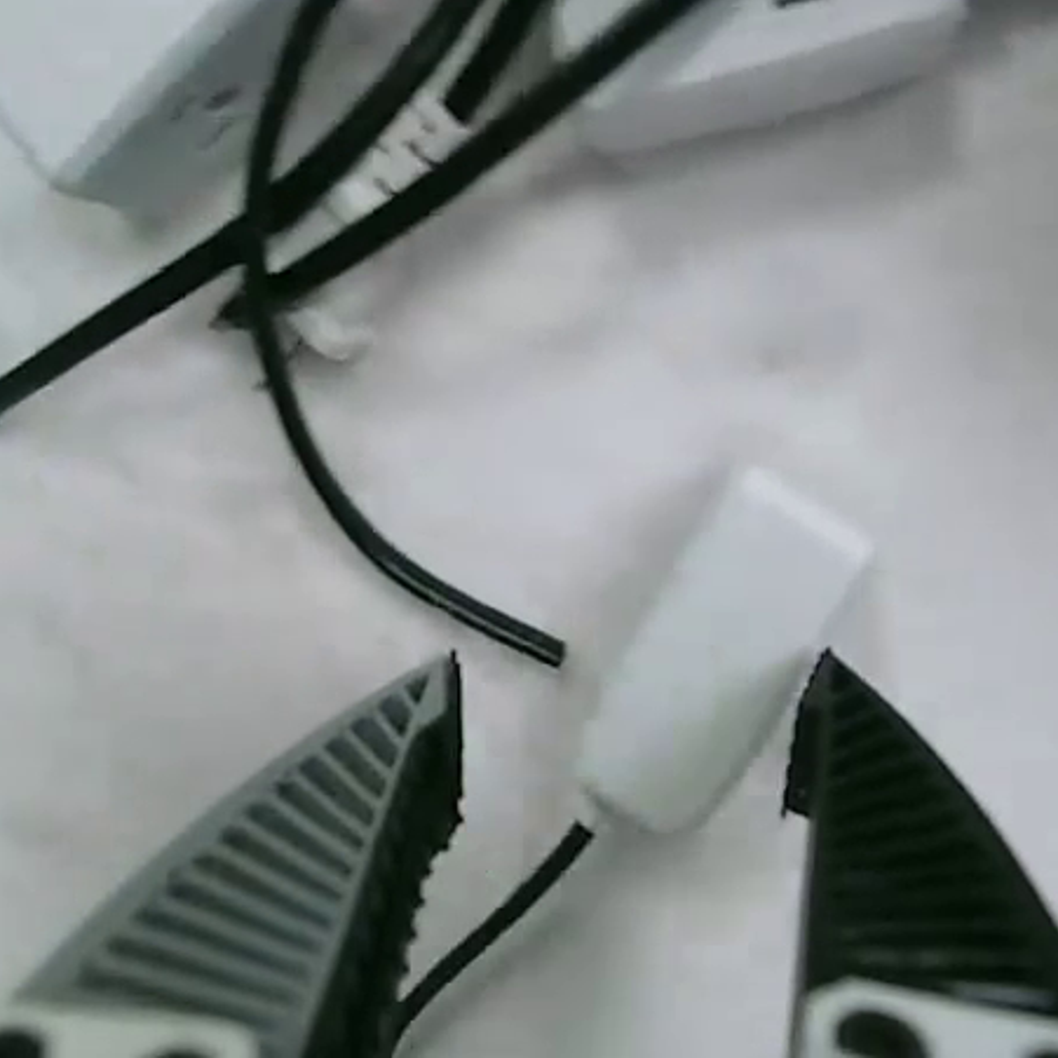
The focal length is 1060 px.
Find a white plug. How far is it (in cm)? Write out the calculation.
Position in the image: (730, 625)
Endpoints: (618, 814), (813, 502)
Span in the image = √((813 - 618)² + (814 - 502)²) = 368 px
Real span ≈ 5.6 cm
Depth = focal length · real span / span in the image = 1060 · 5.6 / 368 = 16.1 cm
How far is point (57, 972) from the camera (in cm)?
8.2
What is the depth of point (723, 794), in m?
0.159
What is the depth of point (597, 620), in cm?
16.3
